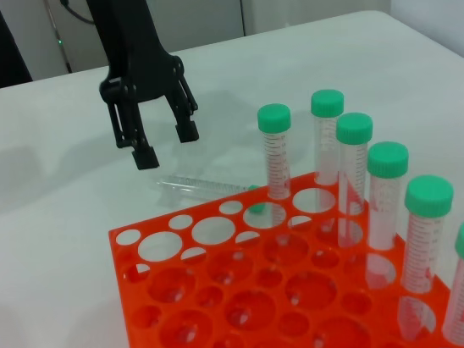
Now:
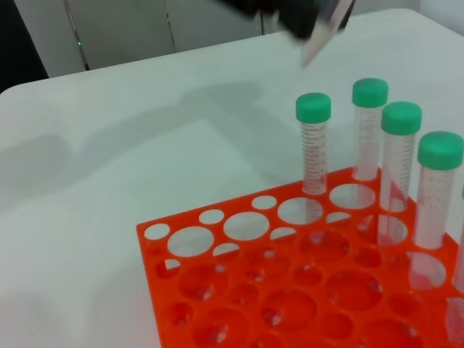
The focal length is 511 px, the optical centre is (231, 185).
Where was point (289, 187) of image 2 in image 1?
[254, 192]
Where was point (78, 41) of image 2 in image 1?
[58, 40]
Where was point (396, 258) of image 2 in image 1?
[355, 258]
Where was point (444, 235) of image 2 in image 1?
[396, 237]
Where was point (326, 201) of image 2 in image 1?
[289, 206]
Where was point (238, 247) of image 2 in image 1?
[205, 251]
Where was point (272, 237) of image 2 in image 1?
[237, 241]
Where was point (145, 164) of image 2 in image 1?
[121, 169]
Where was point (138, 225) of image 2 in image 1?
[110, 231]
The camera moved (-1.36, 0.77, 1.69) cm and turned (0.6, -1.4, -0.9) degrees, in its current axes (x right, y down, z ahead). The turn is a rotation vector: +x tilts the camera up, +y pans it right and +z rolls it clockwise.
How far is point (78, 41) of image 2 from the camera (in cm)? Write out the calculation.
In image 1: (58, 40)
Lens distortion: small
Without the rotation = (58, 40) rotated by (-0.6, 1.4, 0.9) degrees = (75, 44)
Shift in x = 75 - 78 = -3 px, too small to triangulate
Estimated depth ≈ 202.7 cm
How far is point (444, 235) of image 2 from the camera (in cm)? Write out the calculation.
In image 1: (396, 237)
Lens distortion: small
Without the rotation = (396, 237) rotated by (-0.6, 1.4, 0.9) degrees = (409, 246)
Shift in x = 409 - 444 = -35 px
Pixels from centre = 409 - 231 = 178 px
Depth = (focal length · move right - pixels from centre · move ahead) / shift = (511 · (-1.36) - 178 · 1.69) / (-35) = (-694.96 - 300.82) / (-35) = -995.78 / (-35) = 28.5 cm
